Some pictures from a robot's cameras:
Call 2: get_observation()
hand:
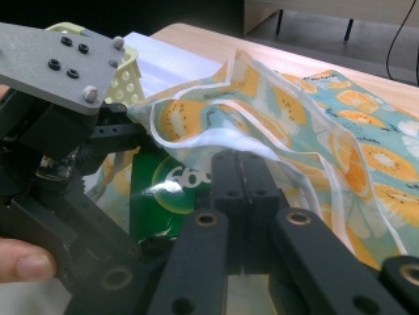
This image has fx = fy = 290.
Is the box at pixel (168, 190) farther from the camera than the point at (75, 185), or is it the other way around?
The box at pixel (168, 190).

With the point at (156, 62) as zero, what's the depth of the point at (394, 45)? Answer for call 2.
39.8 inches.

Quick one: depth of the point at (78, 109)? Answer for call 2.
4.3 inches.

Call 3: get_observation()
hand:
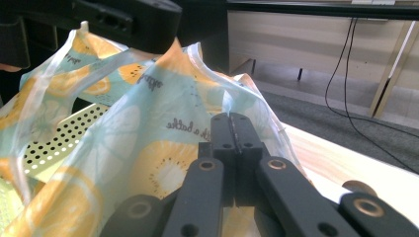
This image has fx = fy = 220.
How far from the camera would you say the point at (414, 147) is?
43.9 inches.

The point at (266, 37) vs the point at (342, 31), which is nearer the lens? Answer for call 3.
The point at (342, 31).

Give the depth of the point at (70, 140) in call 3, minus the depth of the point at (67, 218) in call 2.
12.9 inches.

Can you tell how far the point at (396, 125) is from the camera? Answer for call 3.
48.9 inches.

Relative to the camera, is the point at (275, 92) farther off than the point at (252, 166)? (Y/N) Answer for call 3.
Y.

